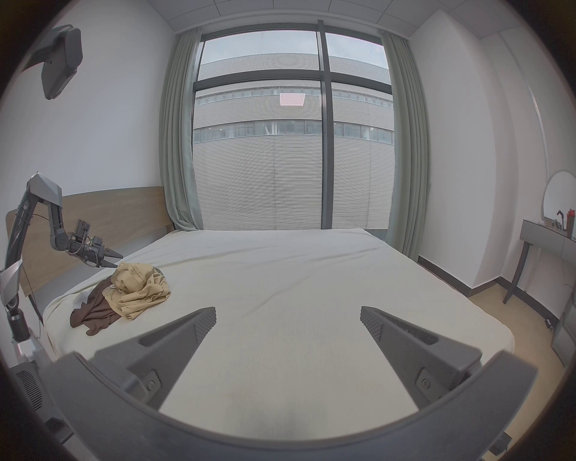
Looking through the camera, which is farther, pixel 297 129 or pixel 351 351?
pixel 297 129

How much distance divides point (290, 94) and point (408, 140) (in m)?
1.25

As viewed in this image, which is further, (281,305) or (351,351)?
(281,305)

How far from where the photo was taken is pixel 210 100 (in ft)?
3.97

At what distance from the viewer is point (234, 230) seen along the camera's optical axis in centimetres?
144.4

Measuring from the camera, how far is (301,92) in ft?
4.10

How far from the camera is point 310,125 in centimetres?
135.1

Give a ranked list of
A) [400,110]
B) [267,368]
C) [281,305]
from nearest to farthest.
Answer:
[267,368]
[281,305]
[400,110]

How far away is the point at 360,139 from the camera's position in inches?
51.64

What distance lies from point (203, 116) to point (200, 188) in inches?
29.70

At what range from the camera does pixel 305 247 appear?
1.04 m

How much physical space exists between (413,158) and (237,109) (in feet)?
5.88

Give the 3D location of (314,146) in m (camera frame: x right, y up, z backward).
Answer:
(0.259, 0.832, -1.411)

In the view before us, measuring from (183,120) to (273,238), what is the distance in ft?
4.66

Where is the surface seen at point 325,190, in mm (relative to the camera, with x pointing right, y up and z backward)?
(363, 394, -1451)

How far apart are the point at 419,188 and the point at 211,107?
2.27 metres

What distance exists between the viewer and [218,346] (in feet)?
1.11

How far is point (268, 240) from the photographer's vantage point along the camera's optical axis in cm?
117.5

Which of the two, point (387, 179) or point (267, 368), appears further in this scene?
point (387, 179)

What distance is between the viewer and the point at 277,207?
155.0 cm

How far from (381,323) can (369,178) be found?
5.381ft

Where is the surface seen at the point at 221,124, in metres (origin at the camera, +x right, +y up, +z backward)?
(-0.656, 1.061, -1.288)

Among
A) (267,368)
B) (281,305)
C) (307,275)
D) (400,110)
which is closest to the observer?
(267,368)
